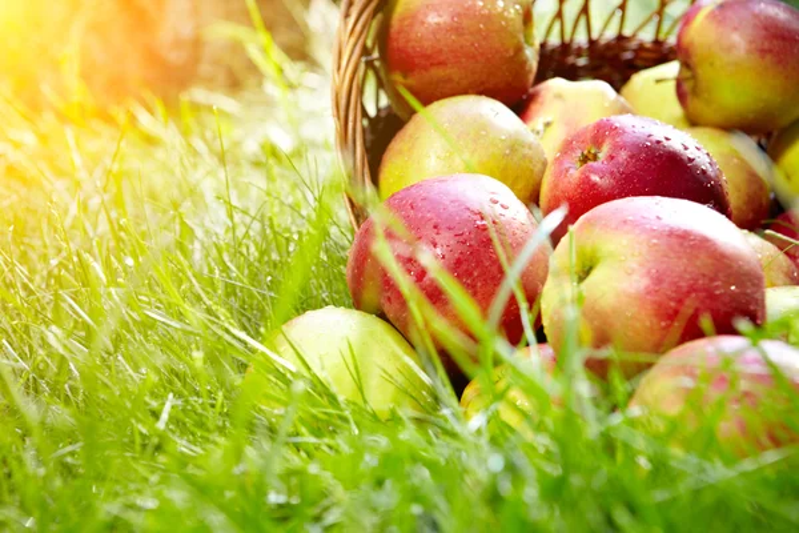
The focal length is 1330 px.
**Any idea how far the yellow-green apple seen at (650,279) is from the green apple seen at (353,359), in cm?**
10.9 centimetres.

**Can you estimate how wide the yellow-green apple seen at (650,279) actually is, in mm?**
74 millimetres.

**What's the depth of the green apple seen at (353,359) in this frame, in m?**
0.480 metres.

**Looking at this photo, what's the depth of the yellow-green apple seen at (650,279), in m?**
0.452 metres.

